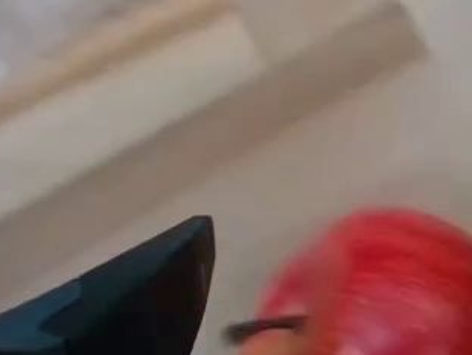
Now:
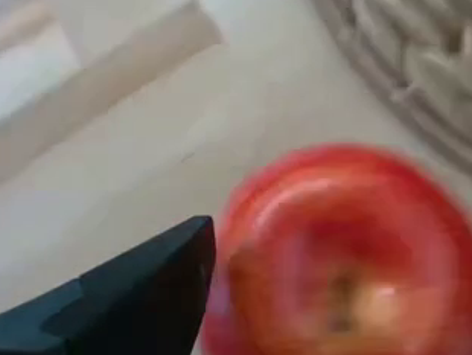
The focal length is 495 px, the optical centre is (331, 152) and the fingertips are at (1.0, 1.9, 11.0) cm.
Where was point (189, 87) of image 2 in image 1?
[386, 110]
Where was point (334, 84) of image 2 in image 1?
out of view
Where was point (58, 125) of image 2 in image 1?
[234, 137]
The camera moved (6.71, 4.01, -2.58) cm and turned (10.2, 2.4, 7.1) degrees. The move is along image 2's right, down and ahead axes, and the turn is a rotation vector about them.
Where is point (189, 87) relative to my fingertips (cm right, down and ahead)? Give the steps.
Match in image 1: (386, 110)
Lens distortion: small
With the camera's turn undone = (386, 110) rotated by (-10.2, -2.4, -7.1) degrees = (365, 193)
Shift in x = 365 − 189 = 176 px
Pixels from centre = 365 − 331 = 34 px
Depth = (focal length × move right − pixels from centre × move ahead) ÷ shift = (495 × 6.71 − 34 × (-2.58)) ÷ 176 = (3321.45 − (-87.72)) ÷ 176 = 3409.17 ÷ 176 = 19.4 cm
Right of the camera = (x − centre x) × depth ÷ focal length = (189 − 331) × 19.4 ÷ 495 = -5.6 cm
Down from the camera = (y − centre y) × depth ÷ focal length = (87 − 152) × 19.4 ÷ 495 = -2.5 cm
From the fingertips = (right, down, depth) − fingertips = (-5.6, -2.5, 19.4) − (1.0, 1.9, 11.0) = (-6.6, -4.4, 8.4) cm
Between the fingers? no
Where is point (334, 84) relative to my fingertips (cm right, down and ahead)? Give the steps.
Match in image 1: out of view, so can't triangulate
Depth by eye ≈ 19.3 cm
Right of the camera = (x − centre x) × depth ÷ focal length = (334 − 331) × 19.3 ÷ 495 = 0.1 cm
Down from the camera = (y − centre y) × depth ÷ focal length = (84 − 152) × 19.3 ÷ 495 = -2.7 cm
From the fingertips = (right, down, depth) − fingertips = (0.1, -2.7, 19.3) − (1.0, 1.9, 11.0) = (-0.9, -4.6, 8.3) cm
Between the fingers? no
